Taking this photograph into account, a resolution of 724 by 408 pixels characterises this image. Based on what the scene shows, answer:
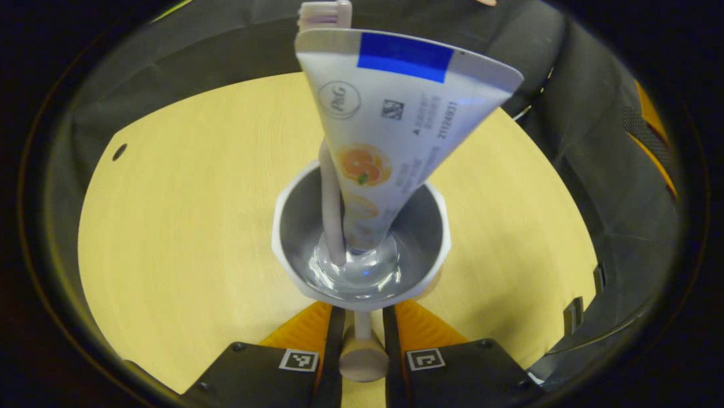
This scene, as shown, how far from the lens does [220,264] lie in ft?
0.636

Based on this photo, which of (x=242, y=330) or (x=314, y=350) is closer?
(x=314, y=350)

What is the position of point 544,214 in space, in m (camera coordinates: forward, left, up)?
(0.297, -0.354, -0.021)

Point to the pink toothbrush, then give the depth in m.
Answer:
(331, 196), 0.097 m

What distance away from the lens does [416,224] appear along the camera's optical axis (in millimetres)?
117

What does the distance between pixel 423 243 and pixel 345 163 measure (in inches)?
2.92

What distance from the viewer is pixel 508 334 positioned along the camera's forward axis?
18.4 centimetres

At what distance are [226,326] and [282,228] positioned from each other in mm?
194

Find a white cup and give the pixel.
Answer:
[290, 228]

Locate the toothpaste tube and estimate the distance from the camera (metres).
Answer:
(389, 123), 0.048 metres

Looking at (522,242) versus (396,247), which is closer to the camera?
(396,247)

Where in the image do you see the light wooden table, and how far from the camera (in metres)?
[191,228], 0.205 metres

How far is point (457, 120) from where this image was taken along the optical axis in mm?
44

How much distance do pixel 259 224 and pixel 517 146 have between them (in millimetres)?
552

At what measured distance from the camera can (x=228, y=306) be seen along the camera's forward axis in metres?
0.172

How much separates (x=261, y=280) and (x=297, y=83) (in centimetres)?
45.7

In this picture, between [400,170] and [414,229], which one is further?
[414,229]

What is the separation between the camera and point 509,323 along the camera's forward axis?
19.3cm

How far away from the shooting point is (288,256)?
8.8cm

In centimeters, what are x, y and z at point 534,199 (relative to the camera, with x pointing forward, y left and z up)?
(31.2, -33.6, 1.4)

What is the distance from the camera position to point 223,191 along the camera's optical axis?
23.9 centimetres
